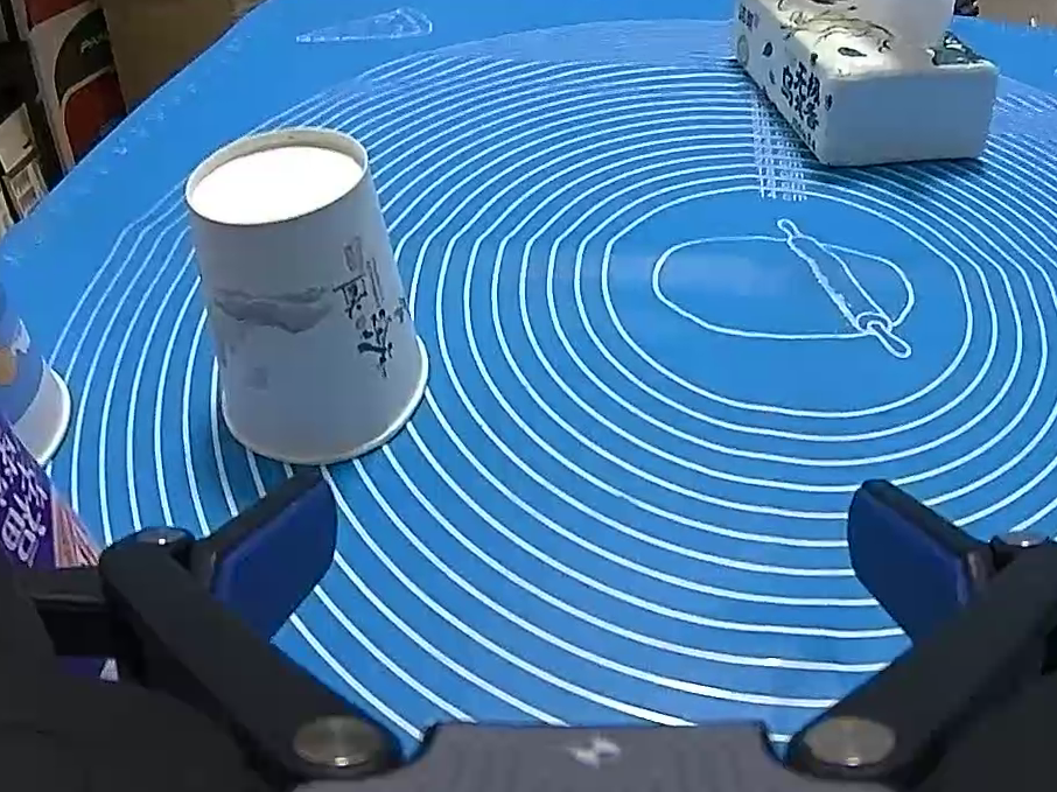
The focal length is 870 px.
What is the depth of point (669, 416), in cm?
25.9
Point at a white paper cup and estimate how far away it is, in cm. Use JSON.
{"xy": [320, 352], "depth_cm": 22.4}
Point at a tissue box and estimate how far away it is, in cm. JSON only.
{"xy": [865, 99], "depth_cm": 36.1}
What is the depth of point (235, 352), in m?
0.22
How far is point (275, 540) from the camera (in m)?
0.11
